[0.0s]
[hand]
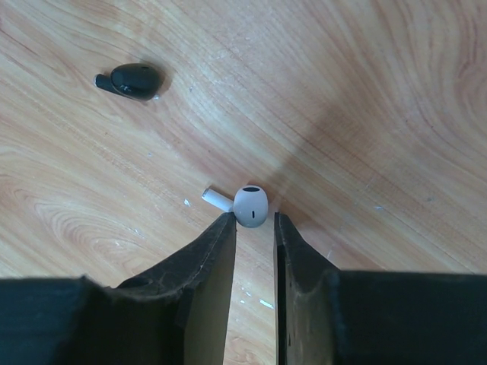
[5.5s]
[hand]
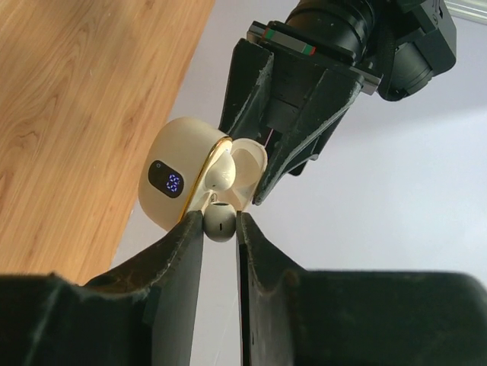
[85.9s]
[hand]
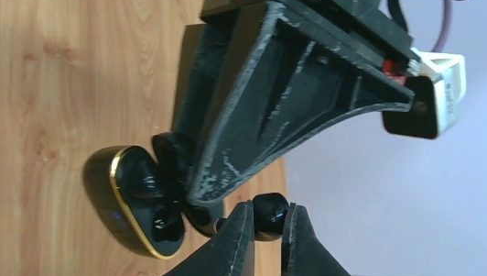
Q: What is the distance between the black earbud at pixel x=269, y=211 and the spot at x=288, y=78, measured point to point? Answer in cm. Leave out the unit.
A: 5.8
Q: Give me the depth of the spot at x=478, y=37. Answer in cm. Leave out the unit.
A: 57.0
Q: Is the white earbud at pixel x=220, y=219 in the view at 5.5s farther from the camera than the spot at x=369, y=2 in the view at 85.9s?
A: no
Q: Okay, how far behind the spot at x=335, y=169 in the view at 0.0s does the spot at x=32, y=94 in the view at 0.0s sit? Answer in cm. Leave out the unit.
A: 3.1
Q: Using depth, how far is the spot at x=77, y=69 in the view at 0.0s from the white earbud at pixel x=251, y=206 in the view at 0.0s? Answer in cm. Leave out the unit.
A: 9.9
